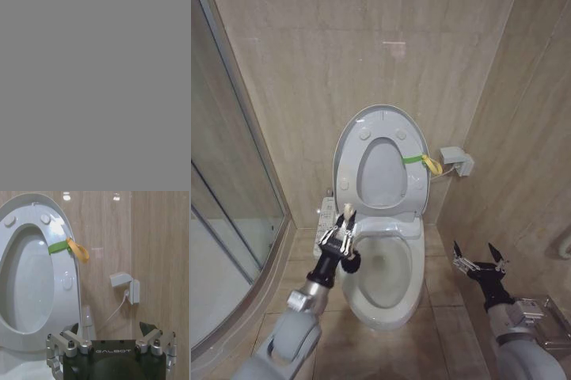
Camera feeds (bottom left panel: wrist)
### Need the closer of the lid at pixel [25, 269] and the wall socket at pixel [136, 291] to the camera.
lid

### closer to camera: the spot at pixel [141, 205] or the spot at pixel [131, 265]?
spot at pixel [141, 205]

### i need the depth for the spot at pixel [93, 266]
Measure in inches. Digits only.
32.6

